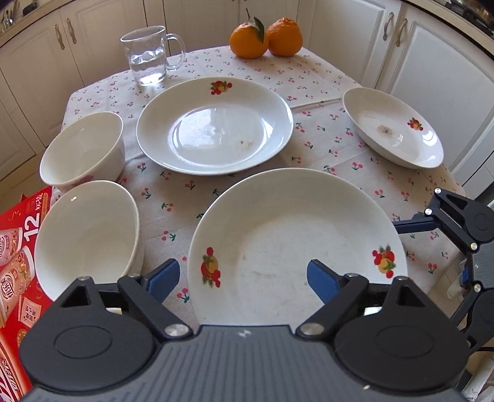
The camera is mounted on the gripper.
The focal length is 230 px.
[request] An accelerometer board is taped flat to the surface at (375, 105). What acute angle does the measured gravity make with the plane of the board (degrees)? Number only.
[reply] 45
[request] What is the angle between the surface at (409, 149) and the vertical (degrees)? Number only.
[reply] 87
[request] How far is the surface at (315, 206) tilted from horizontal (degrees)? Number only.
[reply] 40
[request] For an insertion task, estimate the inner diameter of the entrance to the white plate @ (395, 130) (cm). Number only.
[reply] 17
